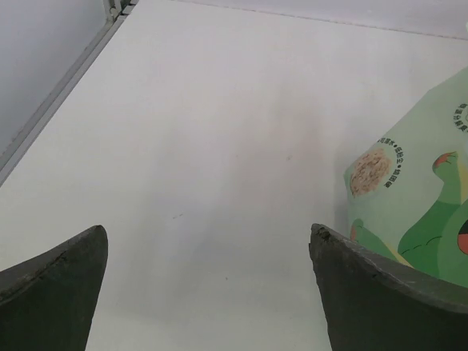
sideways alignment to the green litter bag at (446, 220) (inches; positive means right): 5.0
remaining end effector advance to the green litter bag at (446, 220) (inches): 0.9
